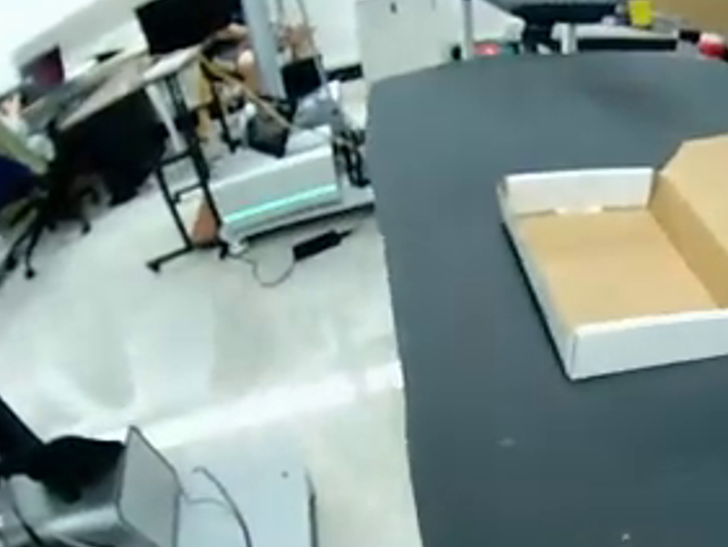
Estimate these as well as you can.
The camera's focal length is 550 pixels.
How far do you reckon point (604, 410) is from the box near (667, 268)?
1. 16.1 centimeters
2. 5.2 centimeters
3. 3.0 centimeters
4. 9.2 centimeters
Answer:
1. 16.1 centimeters
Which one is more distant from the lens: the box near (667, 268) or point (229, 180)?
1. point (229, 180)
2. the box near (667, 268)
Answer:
1. point (229, 180)
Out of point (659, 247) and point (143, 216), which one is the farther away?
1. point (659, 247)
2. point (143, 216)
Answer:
2. point (143, 216)
